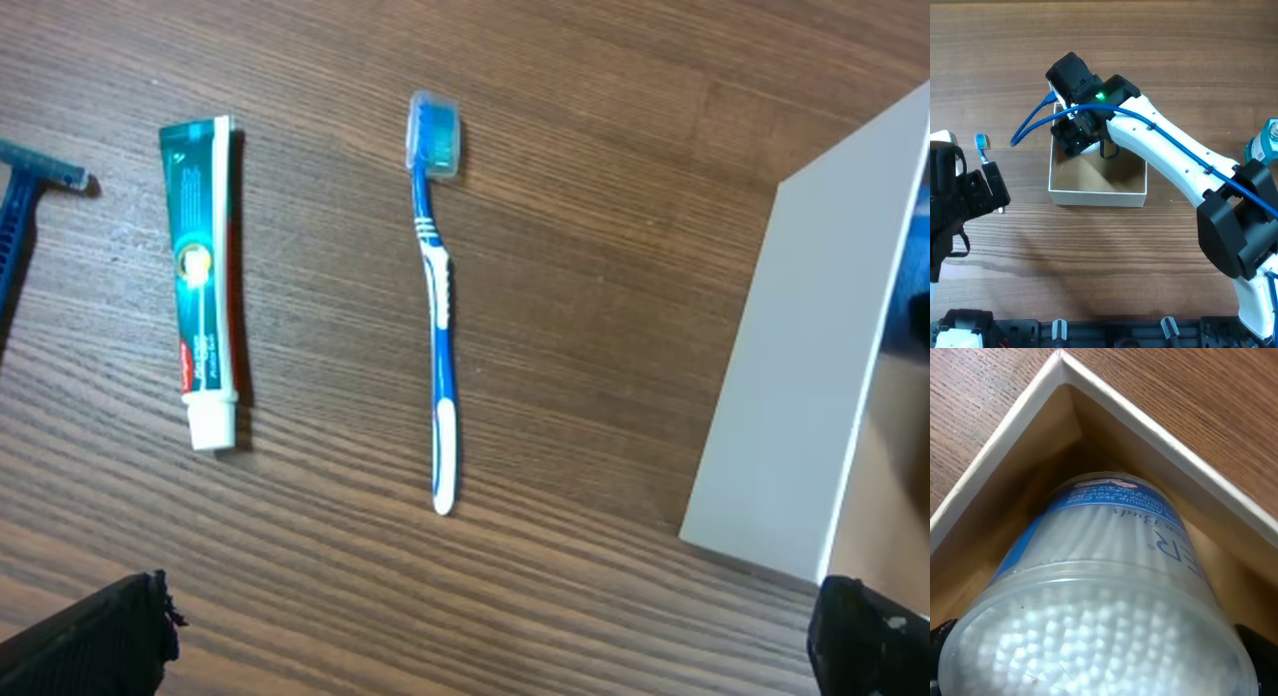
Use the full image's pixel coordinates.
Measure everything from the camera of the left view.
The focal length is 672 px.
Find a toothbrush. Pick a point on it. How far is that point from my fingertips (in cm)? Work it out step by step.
Where the fingertips would meet: at (485, 609), depth ≈ 9.5 cm
Toothbrush: at (438, 298), depth ≈ 29.2 cm
Ahead = object depth - fingertip depth = 29.2 - 9.5 = 19.7 cm
Right of the fingertips ≈ -2.2 cm
Down from the fingertips ≈ -6.7 cm
Distance = √(ahead² + right² + down²) = √(19.7² + (-2.2)² + (-6.7)²) = 20.9 cm
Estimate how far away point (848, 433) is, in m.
0.21
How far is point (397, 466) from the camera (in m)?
0.29
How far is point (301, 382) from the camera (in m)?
0.29
